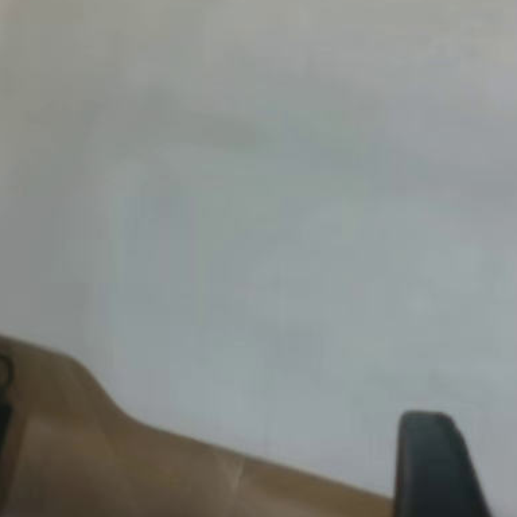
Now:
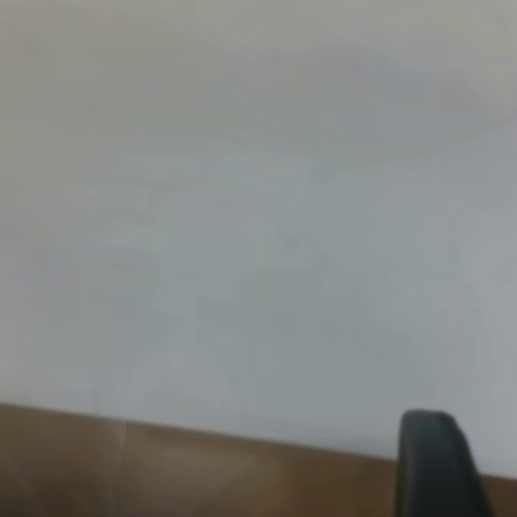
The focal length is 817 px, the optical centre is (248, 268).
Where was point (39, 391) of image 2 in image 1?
[211, 430]
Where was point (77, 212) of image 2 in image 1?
[259, 276]
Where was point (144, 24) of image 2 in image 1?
[334, 117]
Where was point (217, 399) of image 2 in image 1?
[368, 460]
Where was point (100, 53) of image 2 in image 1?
[293, 139]
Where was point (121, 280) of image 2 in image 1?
[291, 341]
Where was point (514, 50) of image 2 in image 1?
out of view
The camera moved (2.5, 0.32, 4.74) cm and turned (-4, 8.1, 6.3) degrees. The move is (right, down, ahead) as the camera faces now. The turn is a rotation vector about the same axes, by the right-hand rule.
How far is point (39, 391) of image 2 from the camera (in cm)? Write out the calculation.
Same point in image 1: (211, 430)
Lens distortion: small
Corrected for the turn = (211, 430) rotated by (4, -8.1, -6.3) degrees = (110, 383)
Parallax in x = 110 - 39 = 71 px
Pixels from centre = 110 - 248 = -138 px
Depth = (focal length × move right - pixels from centre × move ahead) / parallax = (817 × 2.5 - (-138) × 4.74) / 71 = (2042.5 - (-654.12)) / 71 = 2696.62 / 71 = 38.0 cm
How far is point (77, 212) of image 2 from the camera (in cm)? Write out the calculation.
Same point in image 1: (259, 276)
Lens distortion: small
Corrected for the turn = (259, 276) rotated by (4, -8.1, -6.3) degrees = (141, 224)
Parallax in x = 141 - 77 = 64 px
Pixels from centre = 141 - 248 = -107 px
Depth = (focal length × move right - pixels from centre × move ahead) / parallax = (817 × 2.5 - (-107) × 4.74) / 64 = (2042.5 - (-507.18)) / 64 = 2549.68 / 64 = 39.8 cm
